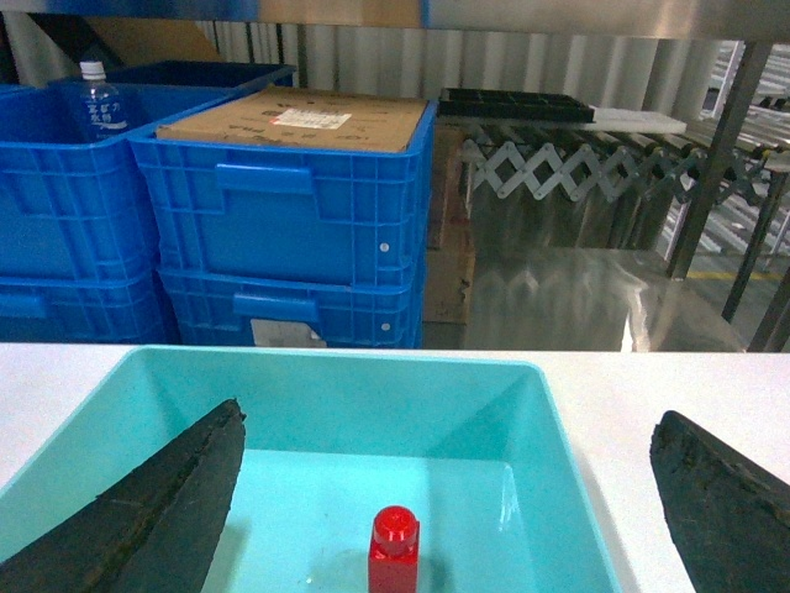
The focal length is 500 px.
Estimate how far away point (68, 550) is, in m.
0.06
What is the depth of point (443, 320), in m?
1.05
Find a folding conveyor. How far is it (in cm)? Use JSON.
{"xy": [580, 173], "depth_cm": 141.9}
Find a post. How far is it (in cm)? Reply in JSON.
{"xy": [715, 162], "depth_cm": 115.1}
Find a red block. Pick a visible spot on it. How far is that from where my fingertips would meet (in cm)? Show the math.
Where the fingertips would meet: pixel (445, 421), depth ≈ 10.1 cm
Red block: pixel (393, 551), depth ≈ 29.0 cm
Ahead = object depth − fingertip depth = 29.0 − 10.1 = 18.9 cm
Right of the fingertips ≈ -1.4 cm
Down from the fingertips ≈ 11.9 cm
Total distance = √(ahead² + right² + down²) = √(18.9² + (-1.4)² + 11.9²) = 22.4 cm
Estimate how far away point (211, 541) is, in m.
0.09
